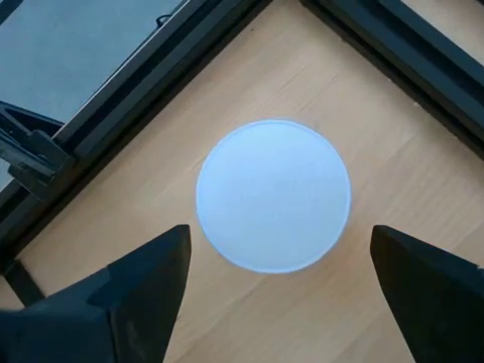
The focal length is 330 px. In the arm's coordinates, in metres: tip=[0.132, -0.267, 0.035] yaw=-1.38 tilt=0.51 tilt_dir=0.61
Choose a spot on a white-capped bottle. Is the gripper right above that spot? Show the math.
White-capped bottle: pixel (273, 196)
Spot straight below the gripper: (287, 235)
Gap right in the image: about -0.002 m
Gap up in the image: about 0.012 m
Image right, in the arm's axes = (cos(yaw), sin(yaw)) = (cos(-1.38), sin(-1.38)) = (0.190, -0.982)
Image up, in the arm's axes = (-sin(yaw), cos(yaw)) = (0.982, 0.190)
Move = gap right * image right + gap up * image up = -0.002 * (0.190, -0.982) + 0.012 * (0.982, 0.190) = (0.011, 0.004) m
Target = tip + move = (0.132, -0.267) + (0.011, 0.004) = (0.143, -0.263) m
Length of the move = sqrt(0.011^2 + 0.004^2) = 0.012 m
Lined up (within 0.02 m)? 0.012 < 0.02, so yes
